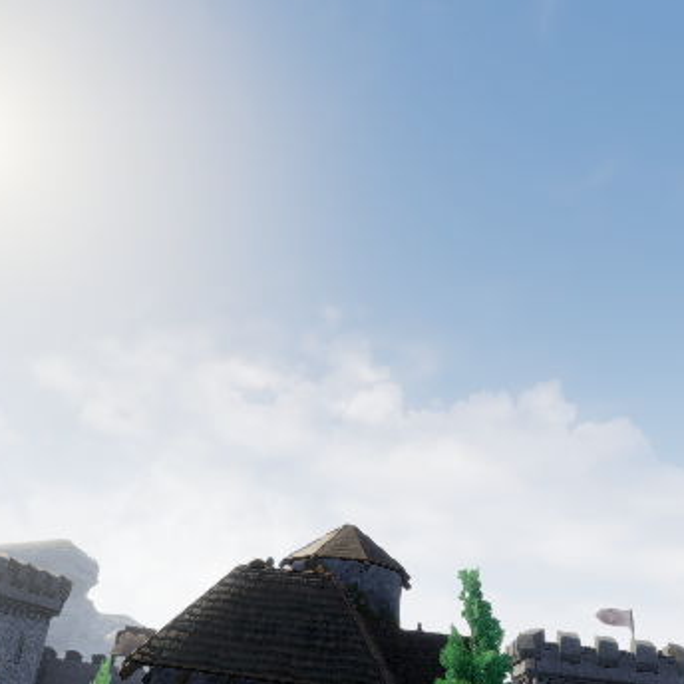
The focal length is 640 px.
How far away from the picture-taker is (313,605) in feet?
56.5

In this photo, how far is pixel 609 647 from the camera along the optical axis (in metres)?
47.1

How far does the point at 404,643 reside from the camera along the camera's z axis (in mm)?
27429

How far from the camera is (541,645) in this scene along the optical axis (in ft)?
158

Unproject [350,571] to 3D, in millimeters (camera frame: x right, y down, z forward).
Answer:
(285, 10756, 28510)

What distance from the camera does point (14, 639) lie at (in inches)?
1849

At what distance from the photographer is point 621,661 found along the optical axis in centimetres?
4697

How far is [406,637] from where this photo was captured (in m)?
27.7

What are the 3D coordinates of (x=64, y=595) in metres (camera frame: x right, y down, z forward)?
(-25.62, 23.38, 53.08)

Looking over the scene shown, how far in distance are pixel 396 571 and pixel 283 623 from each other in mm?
14142

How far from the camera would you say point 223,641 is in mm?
16115

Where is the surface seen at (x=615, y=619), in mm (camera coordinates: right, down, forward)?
(23788, 24952, 56927)

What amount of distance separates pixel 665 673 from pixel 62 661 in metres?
50.3

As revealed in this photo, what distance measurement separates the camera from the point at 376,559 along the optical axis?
29201 millimetres

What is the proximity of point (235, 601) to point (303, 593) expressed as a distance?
199cm
